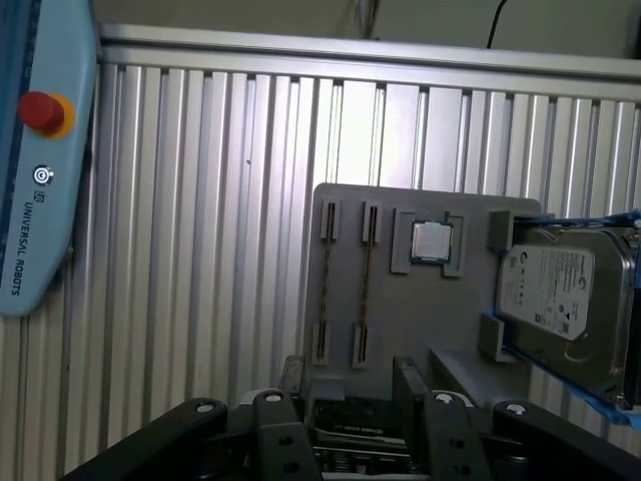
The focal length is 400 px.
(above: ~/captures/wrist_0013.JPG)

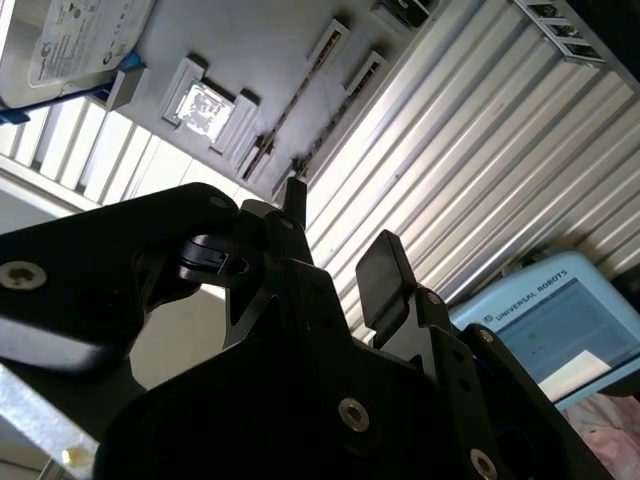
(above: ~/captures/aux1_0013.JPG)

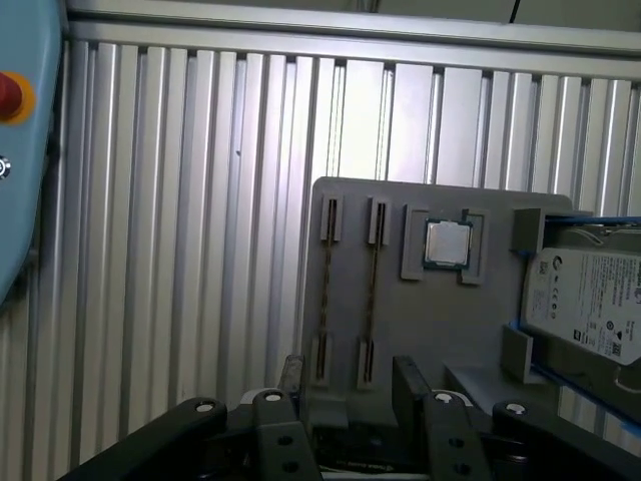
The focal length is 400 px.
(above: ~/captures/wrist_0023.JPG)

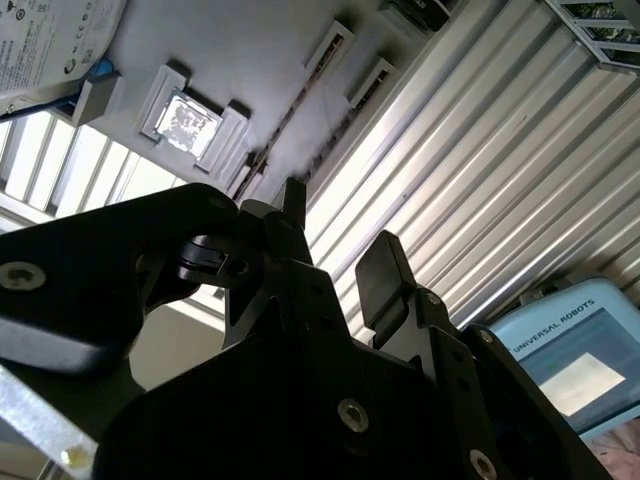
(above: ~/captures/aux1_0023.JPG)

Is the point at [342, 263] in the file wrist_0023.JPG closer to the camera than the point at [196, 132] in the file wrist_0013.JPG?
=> yes
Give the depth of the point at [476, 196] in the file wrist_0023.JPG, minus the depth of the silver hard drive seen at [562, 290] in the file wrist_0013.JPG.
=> 4.6 centimetres
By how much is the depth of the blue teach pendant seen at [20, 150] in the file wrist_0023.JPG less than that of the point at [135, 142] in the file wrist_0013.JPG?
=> 8.2 centimetres
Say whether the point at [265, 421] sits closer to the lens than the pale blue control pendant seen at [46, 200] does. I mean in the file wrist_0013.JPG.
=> yes
